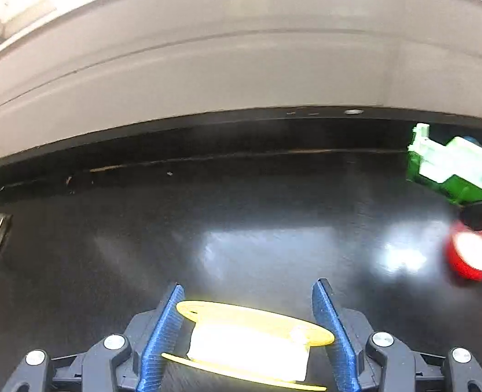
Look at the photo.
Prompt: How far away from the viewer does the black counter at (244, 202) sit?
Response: I'd estimate 23.5 cm.

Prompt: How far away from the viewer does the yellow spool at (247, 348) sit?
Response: I'd estimate 7.3 cm.

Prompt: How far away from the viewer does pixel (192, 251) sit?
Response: I'd estimate 21.1 cm.

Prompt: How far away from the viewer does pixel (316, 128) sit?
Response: I'd estimate 24.3 cm.

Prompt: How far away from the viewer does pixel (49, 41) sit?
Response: I'd estimate 17.8 cm.

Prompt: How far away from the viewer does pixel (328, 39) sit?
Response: I'd estimate 18.9 cm.

